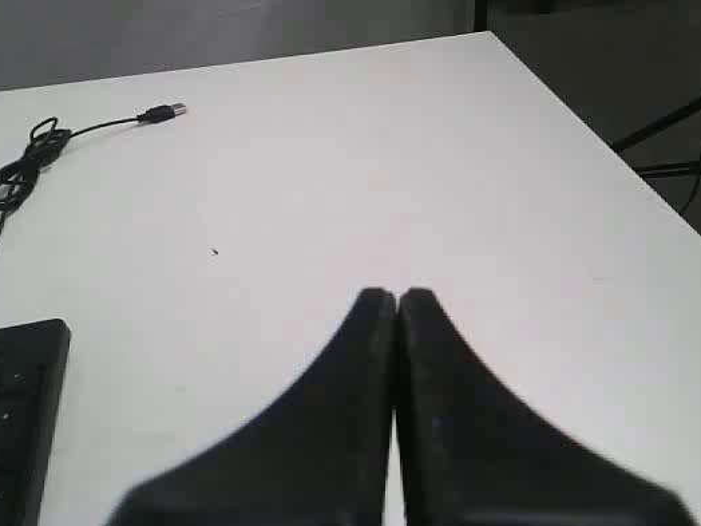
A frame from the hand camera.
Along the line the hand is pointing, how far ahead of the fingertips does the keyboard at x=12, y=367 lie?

6.7 inches

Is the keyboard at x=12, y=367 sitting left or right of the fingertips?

left

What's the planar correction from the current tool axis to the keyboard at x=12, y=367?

left by 7.1 inches, down by 4.7 inches

